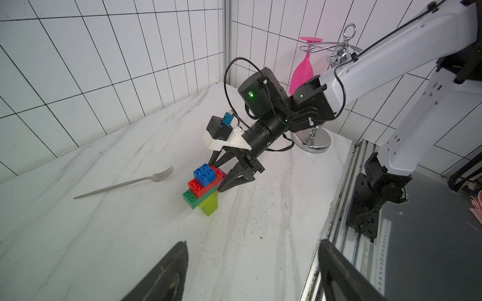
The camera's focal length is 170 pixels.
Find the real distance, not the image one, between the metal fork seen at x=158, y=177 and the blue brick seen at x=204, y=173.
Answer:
194 mm
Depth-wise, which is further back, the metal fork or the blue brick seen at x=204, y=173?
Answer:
the metal fork
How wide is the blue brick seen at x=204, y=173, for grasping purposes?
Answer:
38 mm
